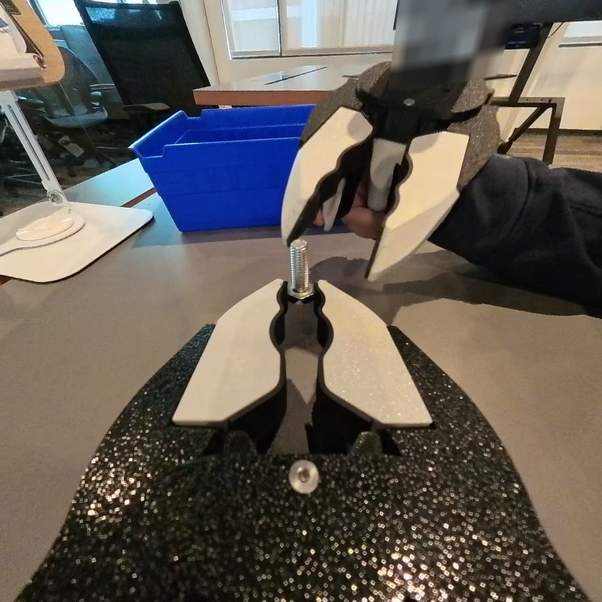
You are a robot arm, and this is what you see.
* **point (386, 13) depth estimate:** 2.774 meters
* **point (434, 392)-point (117, 190) closer to camera:** Point (434, 392)
* **direct distance point (36, 428)–point (434, 392):** 0.235 meters
* **point (572, 78) camera distance:** 2.613 meters
* **distance camera to point (36, 428):** 0.163 meters
* **point (458, 261) distance from viewpoint:** 0.274 meters
